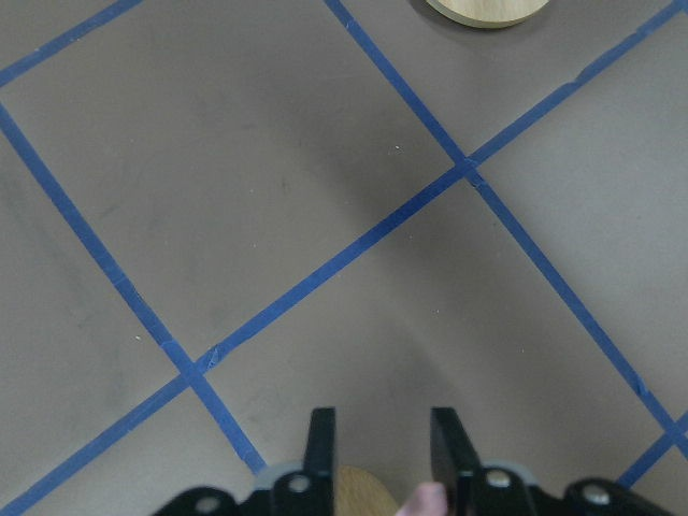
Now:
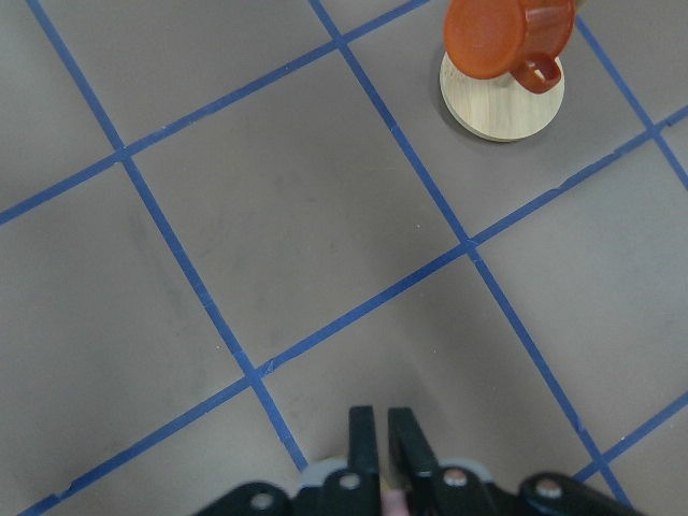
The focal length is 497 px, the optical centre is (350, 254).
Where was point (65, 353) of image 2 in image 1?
out of view
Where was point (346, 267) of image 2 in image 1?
[306, 210]
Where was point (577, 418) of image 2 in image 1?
[637, 378]
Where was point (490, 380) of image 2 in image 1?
[517, 340]
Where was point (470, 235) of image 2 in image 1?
[467, 153]
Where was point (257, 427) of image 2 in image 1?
[204, 442]
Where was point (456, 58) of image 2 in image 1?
out of view
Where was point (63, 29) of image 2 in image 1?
out of view
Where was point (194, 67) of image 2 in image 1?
out of view
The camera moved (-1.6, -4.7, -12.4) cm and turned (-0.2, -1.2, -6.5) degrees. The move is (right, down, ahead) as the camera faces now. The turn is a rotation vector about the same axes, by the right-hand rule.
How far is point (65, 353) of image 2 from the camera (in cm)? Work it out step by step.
Same point in image 1: out of view, so can't triangulate
Depth by eye ~ 43.5 cm
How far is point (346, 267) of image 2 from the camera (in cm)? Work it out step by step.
Same point in image 1: (306, 210)
Lens distortion: small
With the camera's turn undone = (306, 210) rotated by (0.2, 1.2, 6.5) degrees = (322, 204)
Parallax in y = 204 - 267 = -63 px
Pixels from centre = 204 - 254 = -50 px
Depth = (focal length * move down - pixels from centre * move ahead) / parallax = (497 * (-4.7) - (-50) * (-12.4)) / (-63) = (-2335.9 - 620) / (-63) = -2955.9 / (-63) = 46.9 cm
